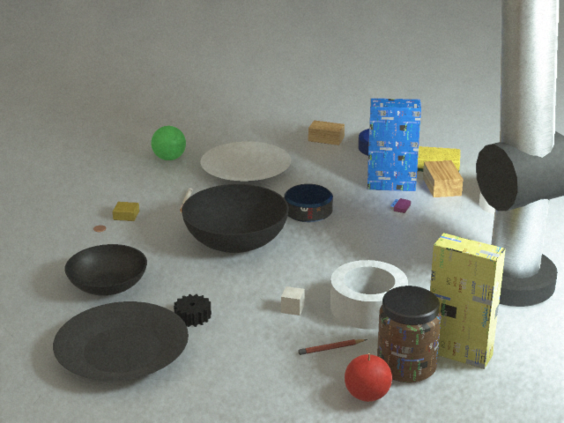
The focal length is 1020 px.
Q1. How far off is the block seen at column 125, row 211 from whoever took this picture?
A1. Approximately 175 cm.

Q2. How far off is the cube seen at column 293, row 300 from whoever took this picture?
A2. Approximately 149 cm.

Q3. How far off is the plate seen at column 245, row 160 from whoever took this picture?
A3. Approximately 195 cm.

